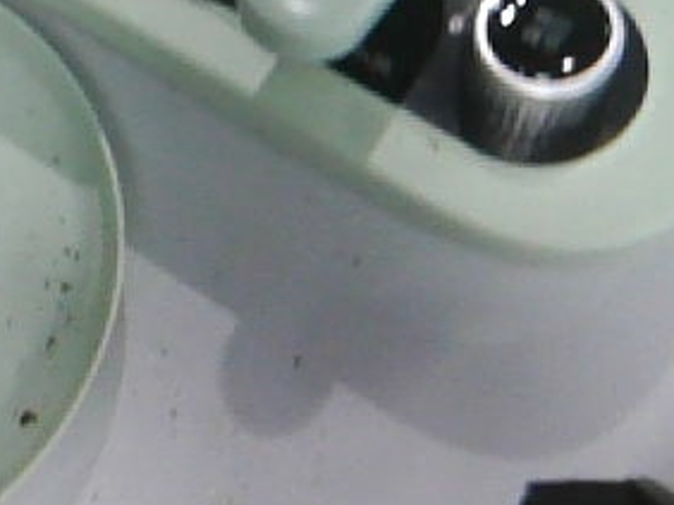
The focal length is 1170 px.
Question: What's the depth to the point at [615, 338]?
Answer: The estimated depth of the point at [615, 338] from the camera is 32.8 cm.

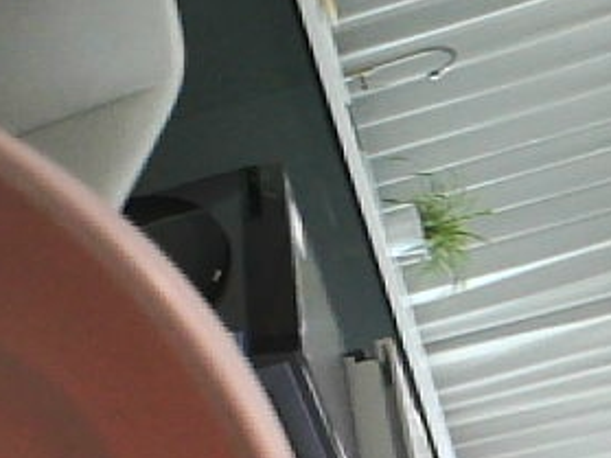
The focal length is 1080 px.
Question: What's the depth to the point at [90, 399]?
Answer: The estimated depth of the point at [90, 399] from the camera is 14.3 cm.

